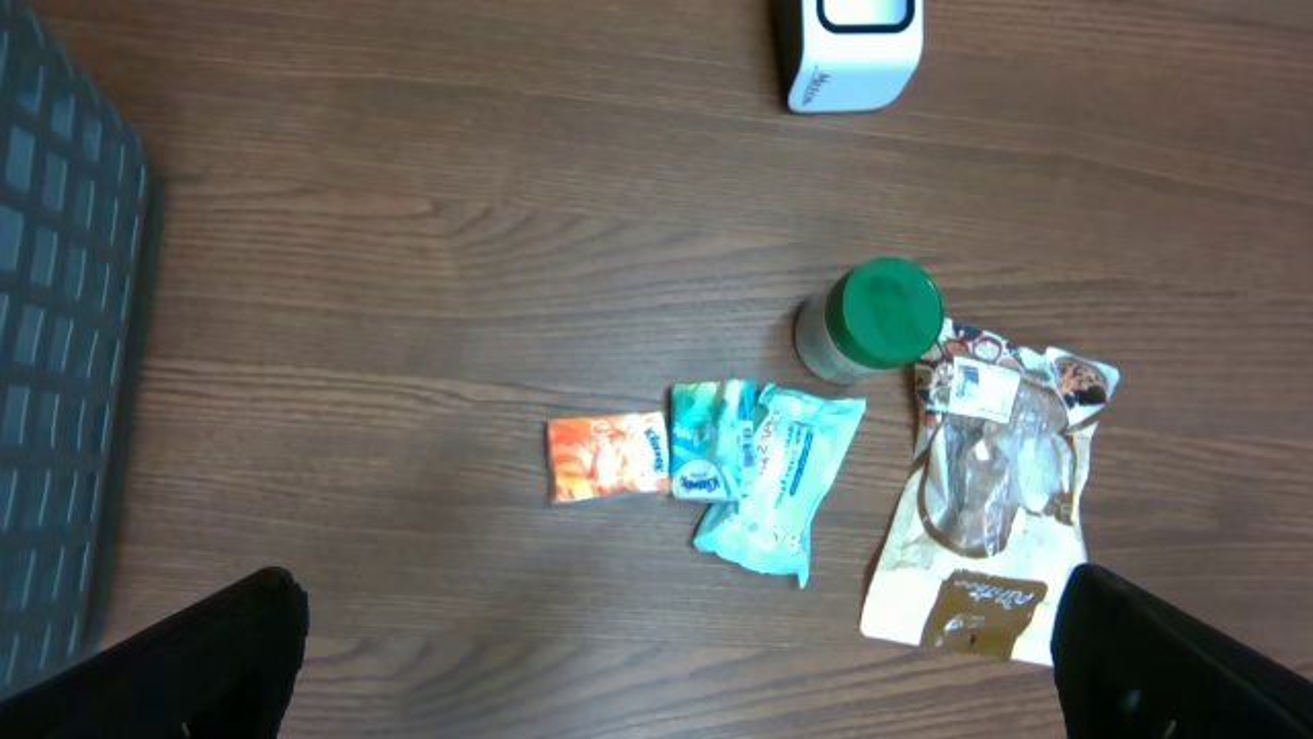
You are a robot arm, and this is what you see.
<question>How wide should I open the fingers to get around the orange packet in inches?</question>
<answer>Best guess: 1.8 inches.</answer>
<question>How wide is the jar where the fingers would close on it in inches?</question>
<answer>Around 2.4 inches across.</answer>
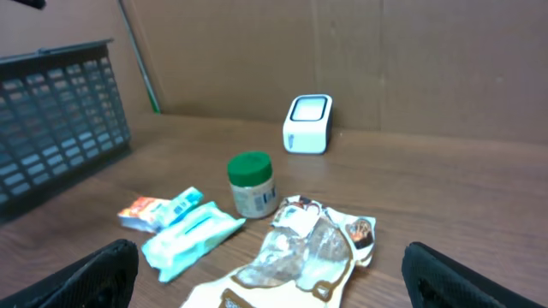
<question>How wide should I open the fingers to get around the packet at [174, 249] in inches?</question>
<answer>Best guess: 2.3 inches.</answer>
